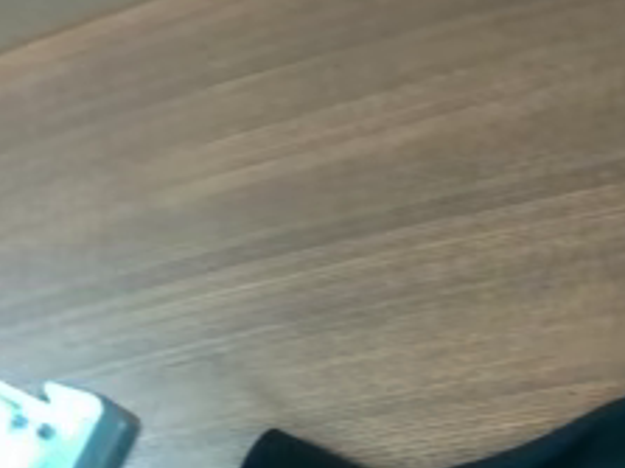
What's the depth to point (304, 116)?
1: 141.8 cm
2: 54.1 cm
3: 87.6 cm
2

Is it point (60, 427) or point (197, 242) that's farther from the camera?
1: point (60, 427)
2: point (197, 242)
2

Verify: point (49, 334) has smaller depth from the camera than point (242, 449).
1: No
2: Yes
1

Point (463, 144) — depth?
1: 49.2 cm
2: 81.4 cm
1

